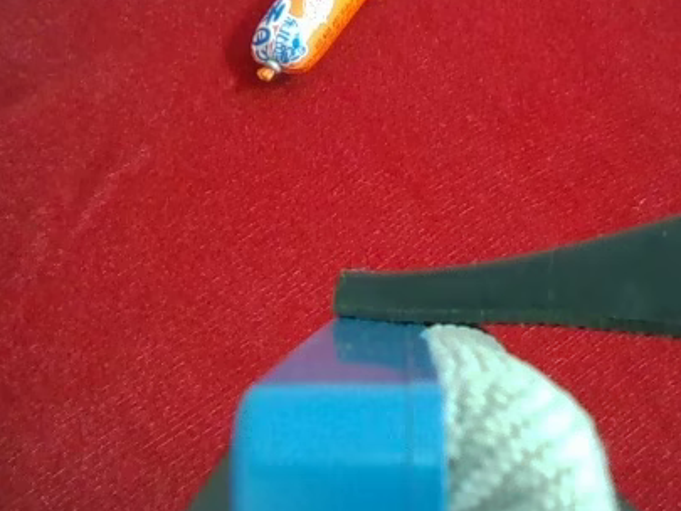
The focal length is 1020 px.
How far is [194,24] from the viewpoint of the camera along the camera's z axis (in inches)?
16.71

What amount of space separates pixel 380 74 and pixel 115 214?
0.129 metres

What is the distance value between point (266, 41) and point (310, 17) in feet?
0.065

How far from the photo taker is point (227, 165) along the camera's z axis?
15.99 inches

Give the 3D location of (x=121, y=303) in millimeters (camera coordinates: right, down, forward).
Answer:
(-80, 17, 377)

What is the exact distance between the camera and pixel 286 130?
41.8 centimetres

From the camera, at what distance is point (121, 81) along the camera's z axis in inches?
16.06

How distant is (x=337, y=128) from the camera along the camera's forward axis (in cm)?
42.4

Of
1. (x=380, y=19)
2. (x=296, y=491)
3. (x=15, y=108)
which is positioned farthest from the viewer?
(x=380, y=19)

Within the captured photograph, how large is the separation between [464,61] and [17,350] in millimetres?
224

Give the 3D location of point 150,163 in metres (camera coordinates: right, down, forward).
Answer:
(-0.073, -0.035, 0.399)

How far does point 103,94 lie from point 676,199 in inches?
9.81

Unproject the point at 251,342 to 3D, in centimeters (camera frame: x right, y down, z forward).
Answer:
(-3.3, 3.2, 38.4)

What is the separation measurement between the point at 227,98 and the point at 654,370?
0.207 metres

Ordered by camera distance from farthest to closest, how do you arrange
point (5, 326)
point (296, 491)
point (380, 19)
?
point (380, 19)
point (5, 326)
point (296, 491)

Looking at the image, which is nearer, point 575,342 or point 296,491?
point 296,491

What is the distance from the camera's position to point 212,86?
41.7 cm

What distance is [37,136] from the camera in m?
0.392

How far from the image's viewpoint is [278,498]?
0.073m

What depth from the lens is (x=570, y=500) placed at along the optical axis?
0.269 feet

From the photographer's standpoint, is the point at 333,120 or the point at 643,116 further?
the point at 643,116

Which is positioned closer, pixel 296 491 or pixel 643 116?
pixel 296 491

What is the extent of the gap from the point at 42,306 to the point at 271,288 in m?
0.083
